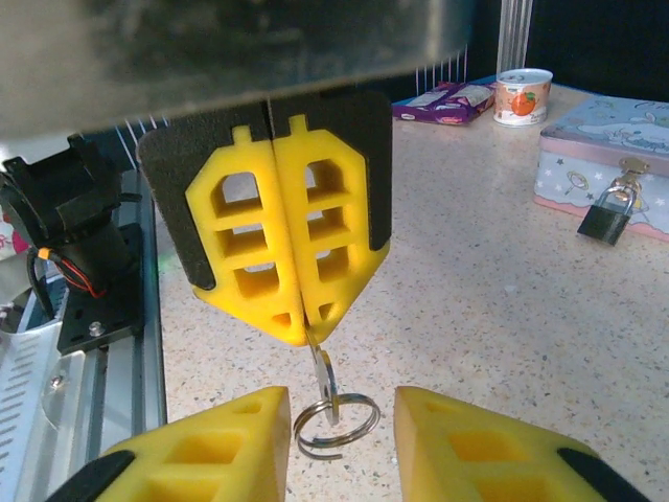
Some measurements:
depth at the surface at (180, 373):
31.5 cm
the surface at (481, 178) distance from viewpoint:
49.3 cm
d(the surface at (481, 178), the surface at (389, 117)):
44.1 cm
